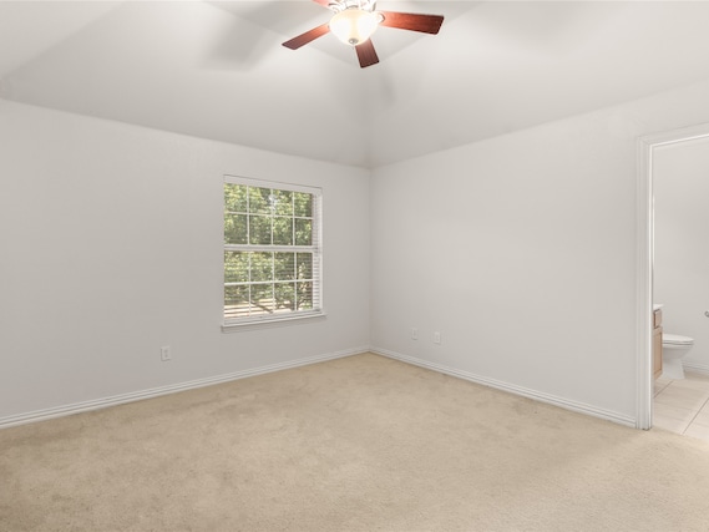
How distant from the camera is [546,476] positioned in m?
2.24

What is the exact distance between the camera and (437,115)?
12.3ft

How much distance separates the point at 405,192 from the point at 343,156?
2.68 ft

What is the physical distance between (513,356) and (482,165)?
1.76 m

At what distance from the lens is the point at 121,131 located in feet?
10.5

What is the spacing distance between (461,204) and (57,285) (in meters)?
3.52

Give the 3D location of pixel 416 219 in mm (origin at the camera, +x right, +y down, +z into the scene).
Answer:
(677, -505, 4425)

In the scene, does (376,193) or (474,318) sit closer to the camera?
(474,318)

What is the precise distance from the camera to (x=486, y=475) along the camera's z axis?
2248 millimetres

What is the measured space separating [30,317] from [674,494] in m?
4.12

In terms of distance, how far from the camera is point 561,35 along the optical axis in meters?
2.62

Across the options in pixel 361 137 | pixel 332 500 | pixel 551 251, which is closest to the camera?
pixel 332 500

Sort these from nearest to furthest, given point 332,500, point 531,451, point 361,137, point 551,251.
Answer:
point 332,500, point 531,451, point 551,251, point 361,137

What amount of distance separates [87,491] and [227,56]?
2912mm

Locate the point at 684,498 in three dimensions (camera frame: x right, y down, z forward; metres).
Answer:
(1.64, 1.16, 2.07)

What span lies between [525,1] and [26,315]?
3.95 metres

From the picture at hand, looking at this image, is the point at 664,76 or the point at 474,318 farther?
the point at 474,318

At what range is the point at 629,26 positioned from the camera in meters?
2.44

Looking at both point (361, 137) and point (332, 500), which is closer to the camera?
point (332, 500)

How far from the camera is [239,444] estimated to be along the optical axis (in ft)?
8.43

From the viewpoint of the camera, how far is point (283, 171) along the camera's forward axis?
4215 mm

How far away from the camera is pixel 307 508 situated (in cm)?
193

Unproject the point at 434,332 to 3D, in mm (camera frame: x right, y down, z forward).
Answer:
(839, 698, 4287)
